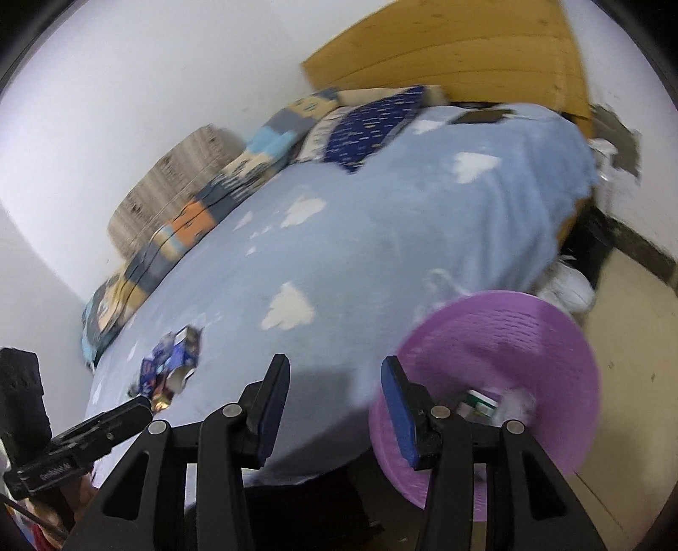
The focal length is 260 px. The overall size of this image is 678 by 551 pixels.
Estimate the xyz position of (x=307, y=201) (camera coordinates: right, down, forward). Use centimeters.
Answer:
(-5.9, -21.8, 59.0)

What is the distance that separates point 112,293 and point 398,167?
4.199ft

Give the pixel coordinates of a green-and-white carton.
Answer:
[479, 402]

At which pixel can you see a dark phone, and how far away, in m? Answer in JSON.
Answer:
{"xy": [479, 116], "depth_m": 0.394}

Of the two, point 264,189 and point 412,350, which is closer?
point 412,350

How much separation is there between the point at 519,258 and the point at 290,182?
712 mm

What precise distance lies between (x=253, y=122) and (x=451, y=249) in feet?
4.197

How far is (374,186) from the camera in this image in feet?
1.538

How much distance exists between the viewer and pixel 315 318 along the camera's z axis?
33.1 cm

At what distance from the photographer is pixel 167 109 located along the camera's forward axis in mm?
850

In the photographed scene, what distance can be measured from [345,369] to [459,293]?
15.6 centimetres

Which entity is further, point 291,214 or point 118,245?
point 118,245

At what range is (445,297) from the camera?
0.277 m

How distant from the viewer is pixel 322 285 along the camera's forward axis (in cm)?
36.0

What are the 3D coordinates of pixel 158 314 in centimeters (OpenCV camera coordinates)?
(-55.6, 6.9, 69.3)

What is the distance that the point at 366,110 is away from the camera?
0.616m

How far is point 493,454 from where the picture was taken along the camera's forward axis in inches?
2.65

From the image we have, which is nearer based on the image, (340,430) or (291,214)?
(340,430)

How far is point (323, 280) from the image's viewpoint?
366mm
